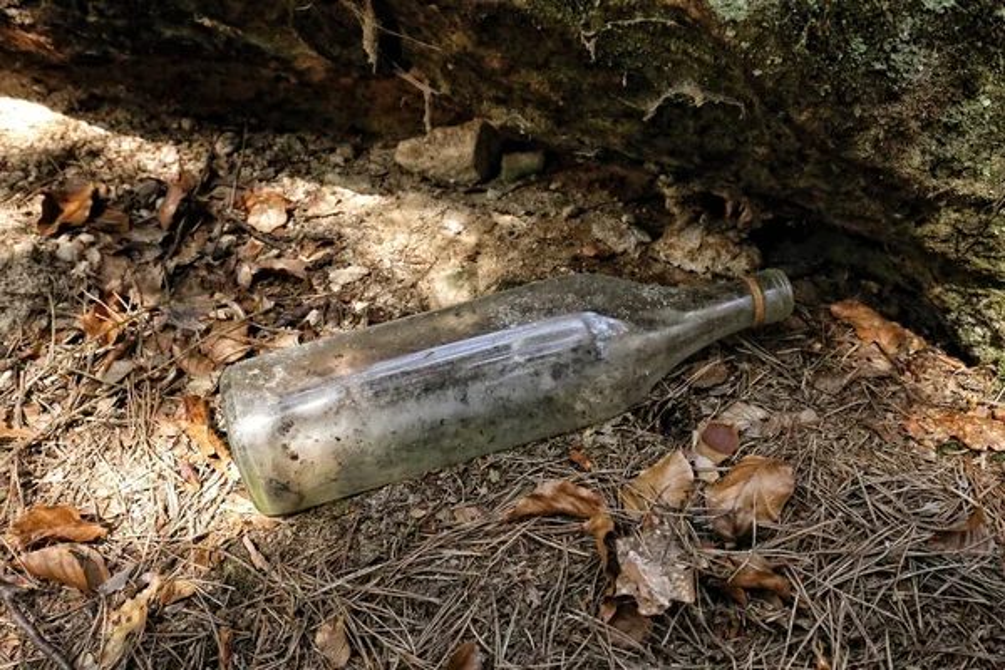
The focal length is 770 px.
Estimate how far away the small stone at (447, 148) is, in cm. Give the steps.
Endpoints: (397, 163), (500, 140)
Real size: about 7.1 cm
Size in pixels = sqrt((500 - 397)^2 + (163 - 140)^2) = 106 px
Distance from the camera = focal length * real size / size in pixels = 770 * 7.1 / 106 = 51.6 cm
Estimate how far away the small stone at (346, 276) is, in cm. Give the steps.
Endpoints: (329, 287), (367, 268)
Real size: about 2.7 cm
Size in pixels = sqrt((367 - 329)^2 + (287 - 268)^2) = 42 px
Distance from the camera = focal length * real size / size in pixels = 770 * 2.7 / 42 = 49.5 cm
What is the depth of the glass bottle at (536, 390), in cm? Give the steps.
Endpoints: (231, 447), (791, 282)
Real size: about 30.4 cm
Size in pixels = sqrt((791 - 231)^2 + (447 - 282)^2) = 584 px
Distance from the camera = focal length * real size / size in pixels = 770 * 30.4 / 584 = 40.1 cm
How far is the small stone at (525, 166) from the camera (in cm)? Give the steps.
Endpoints: (500, 169), (545, 160)
Real size: about 3.1 cm
Size in pixels = sqrt((545 - 500)^2 + (169 - 160)^2) = 46 px
Distance from the camera = focal length * real size / size in pixels = 770 * 3.1 / 46 = 51.9 cm
